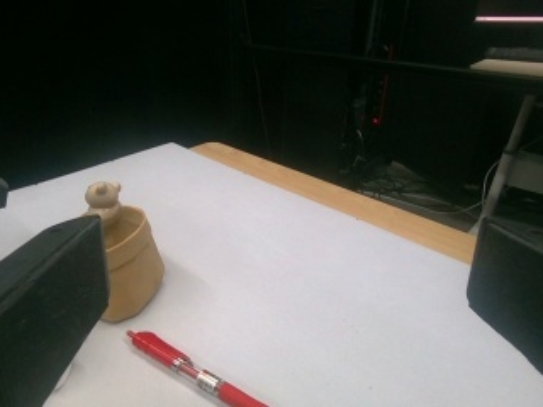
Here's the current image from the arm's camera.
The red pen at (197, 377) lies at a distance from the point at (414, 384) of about 0.16 m.
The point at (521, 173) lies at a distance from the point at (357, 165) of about 0.76 m.
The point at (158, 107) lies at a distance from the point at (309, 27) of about 0.68 m.
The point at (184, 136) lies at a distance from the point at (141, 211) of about 1.14 m.
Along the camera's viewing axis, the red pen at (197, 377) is 0.26 m out.
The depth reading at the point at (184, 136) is 1.40 m.
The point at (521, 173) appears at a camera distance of 1.50 m.
